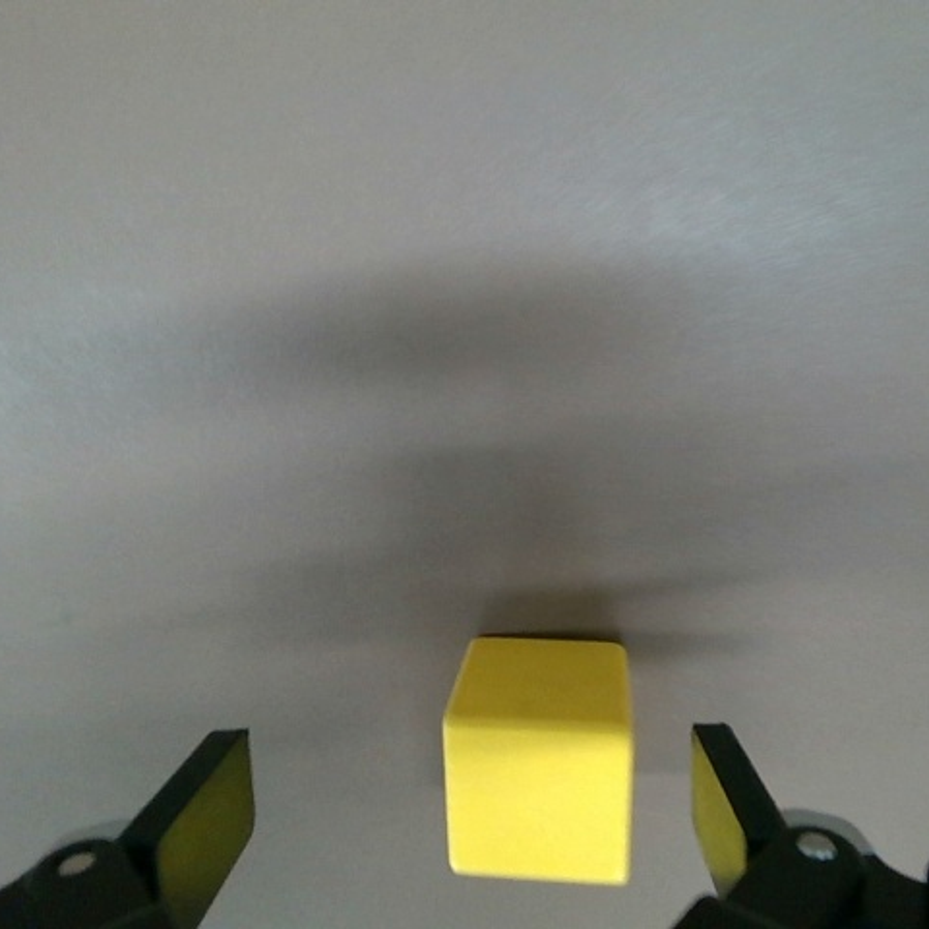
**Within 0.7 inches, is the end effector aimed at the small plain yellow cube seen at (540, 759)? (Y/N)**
N

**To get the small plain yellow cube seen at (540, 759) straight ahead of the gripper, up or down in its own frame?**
down

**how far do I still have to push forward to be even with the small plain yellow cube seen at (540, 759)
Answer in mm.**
roughly 34 millimeters

